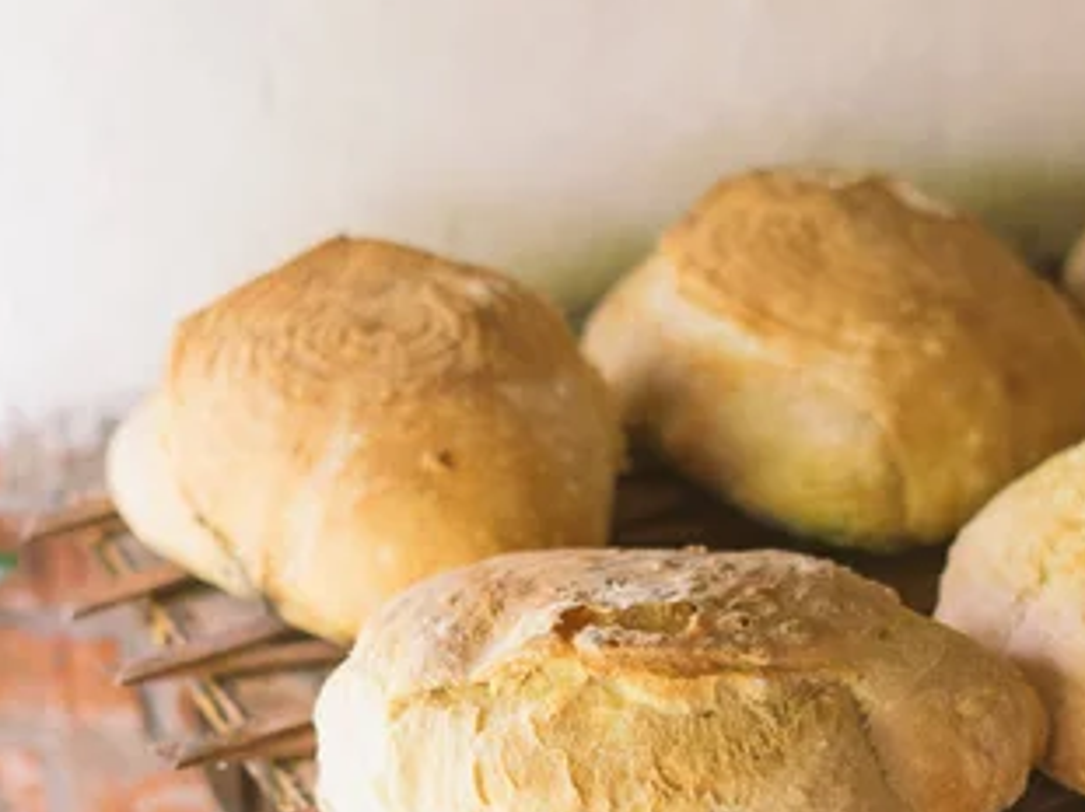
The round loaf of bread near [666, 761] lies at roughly 1.4 m from the camera.
